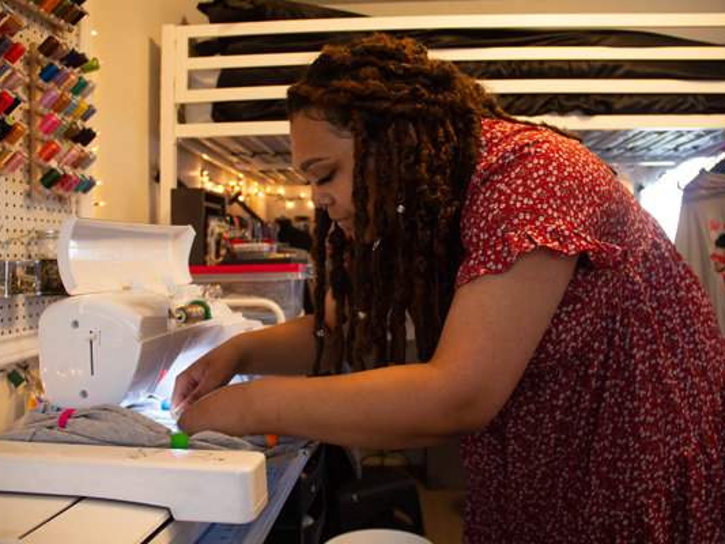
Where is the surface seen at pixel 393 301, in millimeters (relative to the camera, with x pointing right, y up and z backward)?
(49, -45, -724)

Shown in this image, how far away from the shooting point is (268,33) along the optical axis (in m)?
1.93

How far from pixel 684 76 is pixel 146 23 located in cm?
220

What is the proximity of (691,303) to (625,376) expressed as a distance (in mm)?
167

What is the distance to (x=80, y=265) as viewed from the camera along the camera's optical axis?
76cm

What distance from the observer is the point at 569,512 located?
695 mm

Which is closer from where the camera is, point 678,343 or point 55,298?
point 678,343

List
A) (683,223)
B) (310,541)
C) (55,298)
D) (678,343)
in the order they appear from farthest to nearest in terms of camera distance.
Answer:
1. (683,223)
2. (310,541)
3. (55,298)
4. (678,343)

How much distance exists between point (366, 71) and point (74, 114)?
2.94 ft

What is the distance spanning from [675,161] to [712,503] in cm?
252

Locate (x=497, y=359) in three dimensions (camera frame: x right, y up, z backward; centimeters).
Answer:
(15, -10, -51)

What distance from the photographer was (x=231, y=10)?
1.94m

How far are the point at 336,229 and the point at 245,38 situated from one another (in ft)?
4.89

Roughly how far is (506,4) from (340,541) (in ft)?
9.79

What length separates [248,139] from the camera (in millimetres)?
2250

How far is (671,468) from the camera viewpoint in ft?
2.15

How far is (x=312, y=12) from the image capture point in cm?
204

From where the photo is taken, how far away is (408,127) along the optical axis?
65 centimetres

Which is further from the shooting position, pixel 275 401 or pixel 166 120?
pixel 166 120

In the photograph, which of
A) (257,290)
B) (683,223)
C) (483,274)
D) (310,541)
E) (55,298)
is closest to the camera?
(483,274)

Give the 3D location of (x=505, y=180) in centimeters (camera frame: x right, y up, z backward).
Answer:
(17, 11, -57)

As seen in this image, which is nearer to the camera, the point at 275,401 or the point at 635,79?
the point at 275,401

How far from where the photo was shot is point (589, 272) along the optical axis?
593mm
